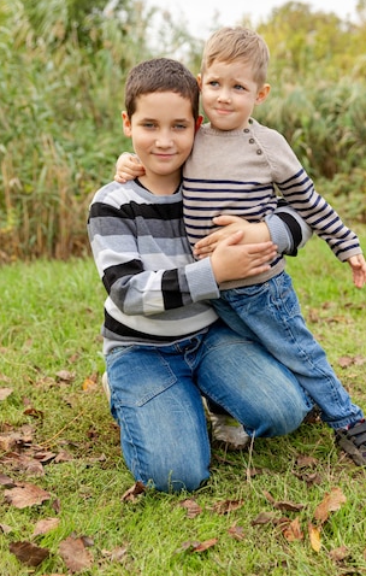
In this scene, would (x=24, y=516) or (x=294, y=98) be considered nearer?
(x=24, y=516)

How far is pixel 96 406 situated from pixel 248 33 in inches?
64.2

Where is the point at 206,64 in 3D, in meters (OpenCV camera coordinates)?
(0.08, -0.76, 2.36)

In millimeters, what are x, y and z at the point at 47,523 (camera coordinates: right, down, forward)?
(-408, 708, 2182)

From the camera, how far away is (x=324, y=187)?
7.22 metres

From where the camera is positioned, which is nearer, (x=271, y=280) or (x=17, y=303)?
(x=271, y=280)

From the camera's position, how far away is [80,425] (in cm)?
290

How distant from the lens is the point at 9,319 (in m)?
3.93

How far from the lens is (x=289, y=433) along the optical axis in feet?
8.85

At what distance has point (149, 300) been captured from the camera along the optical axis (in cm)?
233

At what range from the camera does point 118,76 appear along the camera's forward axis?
684cm

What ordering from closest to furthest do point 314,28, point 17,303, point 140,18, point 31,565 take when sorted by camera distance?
point 31,565, point 17,303, point 140,18, point 314,28

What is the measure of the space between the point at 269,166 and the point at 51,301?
2126 millimetres

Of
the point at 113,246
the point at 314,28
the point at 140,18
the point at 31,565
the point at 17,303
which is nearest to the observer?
the point at 31,565

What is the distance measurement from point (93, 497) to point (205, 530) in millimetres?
455

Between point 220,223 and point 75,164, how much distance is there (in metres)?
3.45

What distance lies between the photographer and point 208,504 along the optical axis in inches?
90.4

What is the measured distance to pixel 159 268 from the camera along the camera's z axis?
8.22 feet

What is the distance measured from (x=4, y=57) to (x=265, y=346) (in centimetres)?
395

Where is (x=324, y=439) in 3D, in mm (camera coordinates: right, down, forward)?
(534, 569, 2690)

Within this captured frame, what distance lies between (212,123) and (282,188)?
337 mm

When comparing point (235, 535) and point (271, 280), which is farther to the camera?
point (271, 280)

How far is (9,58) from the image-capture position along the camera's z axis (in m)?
5.49
